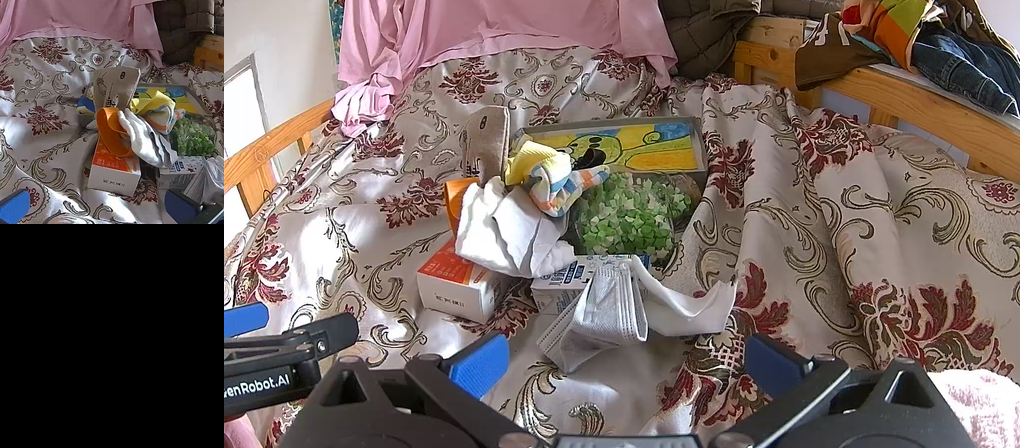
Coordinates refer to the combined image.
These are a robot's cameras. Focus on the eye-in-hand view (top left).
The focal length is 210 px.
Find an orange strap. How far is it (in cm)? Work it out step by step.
Location: (108, 129)
Edge pixels: (104, 107), (121, 157)
Span in pixels = √((121 - 104)² + (157 - 107)²) = 53 px
True span ≈ 9.1 cm
Distance = focal length × true span / span in pixels = 210 × 9.1 / 53 = 36.1 cm
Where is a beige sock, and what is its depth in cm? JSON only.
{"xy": [116, 87], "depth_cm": 38.8}
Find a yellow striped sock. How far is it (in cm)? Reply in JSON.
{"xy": [158, 109], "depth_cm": 36.7}
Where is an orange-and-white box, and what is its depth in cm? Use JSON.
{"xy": [114, 171], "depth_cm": 32.0}
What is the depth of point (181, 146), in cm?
38.7
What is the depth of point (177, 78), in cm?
82.3
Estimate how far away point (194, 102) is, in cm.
62.9
